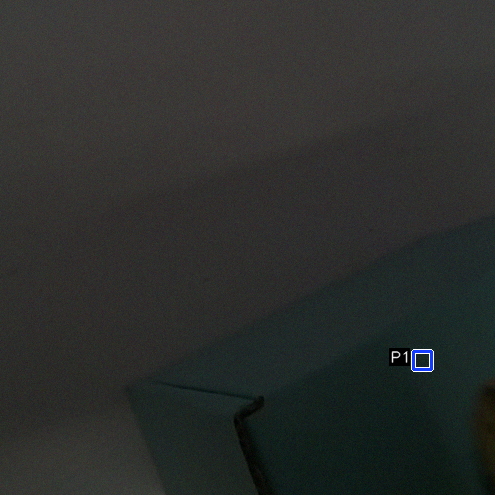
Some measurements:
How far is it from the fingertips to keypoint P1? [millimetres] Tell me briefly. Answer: Estimated at 41 mm.
